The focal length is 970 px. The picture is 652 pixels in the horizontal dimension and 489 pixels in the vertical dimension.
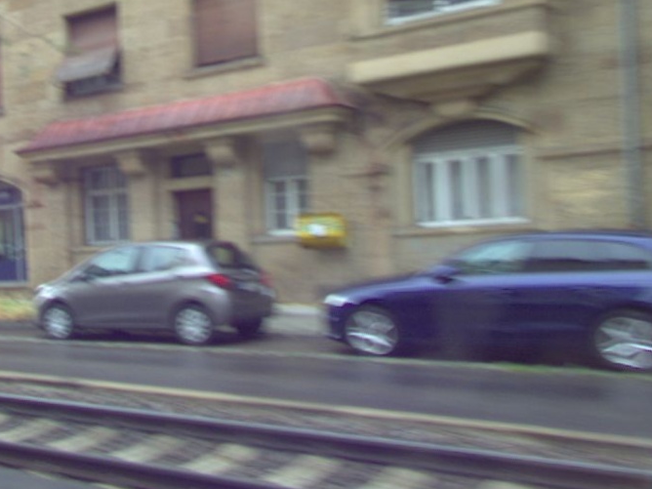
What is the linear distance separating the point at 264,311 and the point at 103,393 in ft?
16.9

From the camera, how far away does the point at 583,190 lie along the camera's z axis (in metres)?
15.7

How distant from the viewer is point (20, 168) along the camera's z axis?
21141mm

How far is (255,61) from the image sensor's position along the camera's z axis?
18489 millimetres

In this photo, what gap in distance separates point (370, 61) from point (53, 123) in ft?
25.3

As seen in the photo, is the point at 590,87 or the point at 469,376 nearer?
the point at 469,376

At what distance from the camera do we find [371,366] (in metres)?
12.0

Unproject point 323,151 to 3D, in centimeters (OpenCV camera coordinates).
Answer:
(-8, -156, 1727)

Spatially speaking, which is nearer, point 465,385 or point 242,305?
point 465,385

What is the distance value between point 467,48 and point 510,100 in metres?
1.08

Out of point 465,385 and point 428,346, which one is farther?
point 428,346

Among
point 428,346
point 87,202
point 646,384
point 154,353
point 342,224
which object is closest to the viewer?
point 646,384

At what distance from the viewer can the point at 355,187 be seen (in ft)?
57.0

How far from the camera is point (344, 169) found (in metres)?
17.4

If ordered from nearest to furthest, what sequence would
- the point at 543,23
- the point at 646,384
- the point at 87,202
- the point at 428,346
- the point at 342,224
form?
1. the point at 646,384
2. the point at 428,346
3. the point at 543,23
4. the point at 342,224
5. the point at 87,202

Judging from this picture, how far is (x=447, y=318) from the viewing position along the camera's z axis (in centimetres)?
1175

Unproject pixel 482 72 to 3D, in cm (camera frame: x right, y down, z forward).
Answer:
(228, -255, 1593)

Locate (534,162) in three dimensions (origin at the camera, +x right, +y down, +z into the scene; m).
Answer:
(3.05, -1.22, 16.13)

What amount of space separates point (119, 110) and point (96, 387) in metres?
10.6

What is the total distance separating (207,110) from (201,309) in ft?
19.3

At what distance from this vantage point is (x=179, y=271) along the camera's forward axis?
13.7m

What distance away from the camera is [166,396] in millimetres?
8702

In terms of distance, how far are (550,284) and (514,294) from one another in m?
0.38
